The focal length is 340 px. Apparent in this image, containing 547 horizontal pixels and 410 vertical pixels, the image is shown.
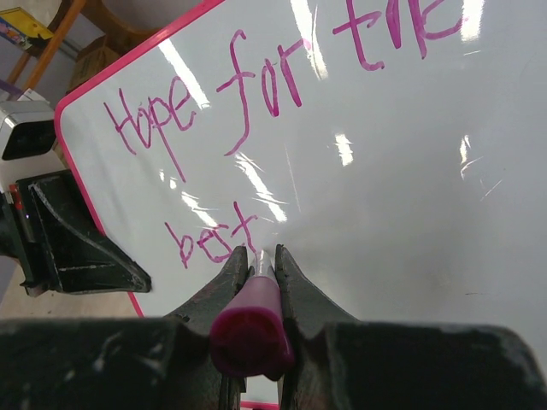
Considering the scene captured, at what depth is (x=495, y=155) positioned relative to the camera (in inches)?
5.88

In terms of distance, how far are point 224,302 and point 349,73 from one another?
132mm

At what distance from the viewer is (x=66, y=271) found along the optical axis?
0.945 feet

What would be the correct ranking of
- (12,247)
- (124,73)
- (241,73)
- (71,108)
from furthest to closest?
(12,247) > (71,108) > (124,73) > (241,73)

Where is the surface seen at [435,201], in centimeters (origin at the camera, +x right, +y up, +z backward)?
(8.1, 0.3, -16.6)

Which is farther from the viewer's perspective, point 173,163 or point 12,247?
point 12,247

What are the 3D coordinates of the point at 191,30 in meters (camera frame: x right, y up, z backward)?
(-0.048, 0.104, -0.195)

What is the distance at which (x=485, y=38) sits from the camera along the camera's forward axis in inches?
5.48

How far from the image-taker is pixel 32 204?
0.265m

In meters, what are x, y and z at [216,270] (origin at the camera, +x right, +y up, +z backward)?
(-0.042, -0.046, -0.245)

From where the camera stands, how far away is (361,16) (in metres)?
0.157

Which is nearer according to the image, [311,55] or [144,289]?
[311,55]

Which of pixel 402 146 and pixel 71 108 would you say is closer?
pixel 402 146

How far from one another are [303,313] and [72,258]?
0.284 meters

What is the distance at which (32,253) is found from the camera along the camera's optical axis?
278 mm

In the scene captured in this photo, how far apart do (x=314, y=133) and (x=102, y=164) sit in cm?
17.5

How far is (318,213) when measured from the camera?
195 millimetres

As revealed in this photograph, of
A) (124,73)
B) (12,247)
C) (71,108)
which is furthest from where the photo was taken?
(12,247)

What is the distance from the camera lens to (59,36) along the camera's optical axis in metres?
0.531

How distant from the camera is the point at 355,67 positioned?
164mm

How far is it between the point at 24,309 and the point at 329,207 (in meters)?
0.631

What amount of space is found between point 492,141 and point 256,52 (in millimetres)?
126

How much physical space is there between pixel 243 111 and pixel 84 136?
145 mm
